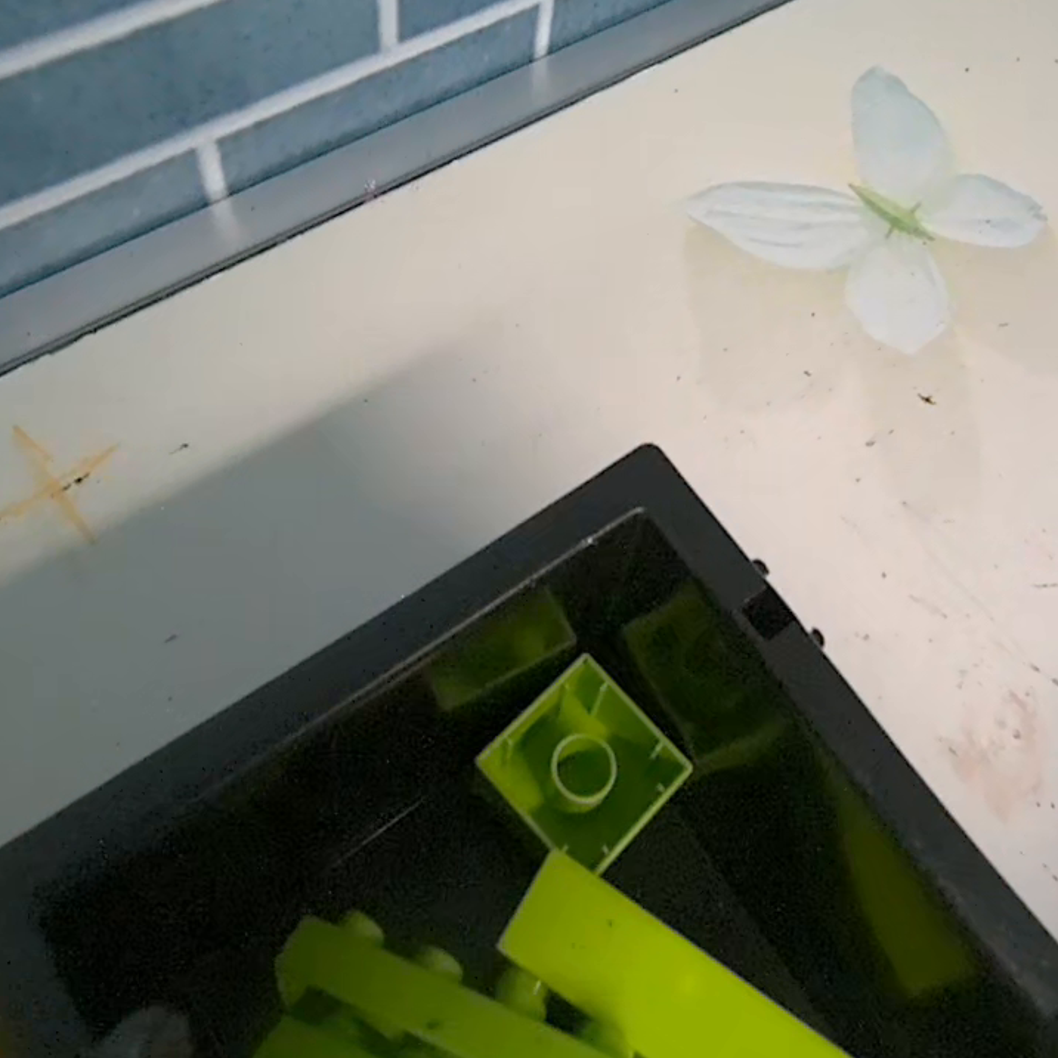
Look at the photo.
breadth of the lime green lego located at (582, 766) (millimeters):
32
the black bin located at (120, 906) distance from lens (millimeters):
139
